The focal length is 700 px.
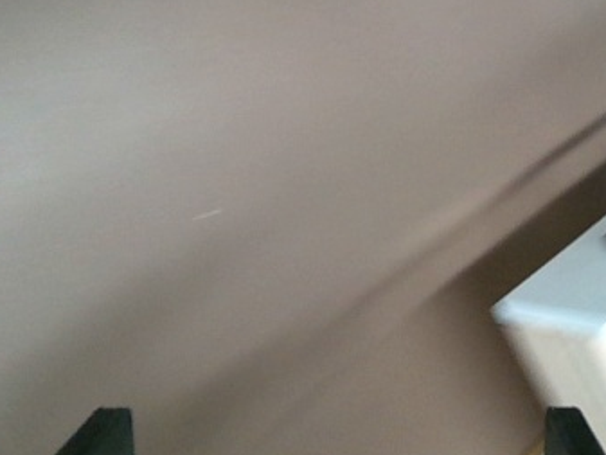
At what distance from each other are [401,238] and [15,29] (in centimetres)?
25.2

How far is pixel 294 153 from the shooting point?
1.388ft

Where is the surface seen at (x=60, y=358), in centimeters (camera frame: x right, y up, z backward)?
(-12.4, -6.7, -38.5)

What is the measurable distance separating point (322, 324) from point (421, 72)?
0.573 feet

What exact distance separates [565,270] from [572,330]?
0.175 feet

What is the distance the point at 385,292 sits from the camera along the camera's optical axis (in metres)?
0.448

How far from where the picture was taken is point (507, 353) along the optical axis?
482 mm

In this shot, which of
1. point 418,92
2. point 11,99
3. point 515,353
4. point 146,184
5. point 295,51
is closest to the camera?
point 11,99

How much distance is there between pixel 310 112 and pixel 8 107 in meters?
0.165

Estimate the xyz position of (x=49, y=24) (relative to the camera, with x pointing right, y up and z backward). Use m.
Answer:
(-0.133, 0.108, -0.374)

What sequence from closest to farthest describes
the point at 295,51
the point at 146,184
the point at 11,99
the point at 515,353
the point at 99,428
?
the point at 99,428 → the point at 11,99 → the point at 146,184 → the point at 295,51 → the point at 515,353

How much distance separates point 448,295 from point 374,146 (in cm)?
11.2

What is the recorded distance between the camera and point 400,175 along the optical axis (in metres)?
0.449

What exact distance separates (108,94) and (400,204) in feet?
0.617

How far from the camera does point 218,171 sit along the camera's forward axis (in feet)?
1.340

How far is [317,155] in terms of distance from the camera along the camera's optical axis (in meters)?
0.428

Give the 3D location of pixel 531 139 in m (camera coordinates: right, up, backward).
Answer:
(0.164, 0.063, -0.483)

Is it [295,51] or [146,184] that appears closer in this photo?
[146,184]

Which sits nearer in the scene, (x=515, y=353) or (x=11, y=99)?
(x=11, y=99)

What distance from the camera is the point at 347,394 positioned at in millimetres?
442

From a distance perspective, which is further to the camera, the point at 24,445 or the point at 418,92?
the point at 418,92

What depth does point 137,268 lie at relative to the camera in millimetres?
396

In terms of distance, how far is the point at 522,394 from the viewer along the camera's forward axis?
48.7cm
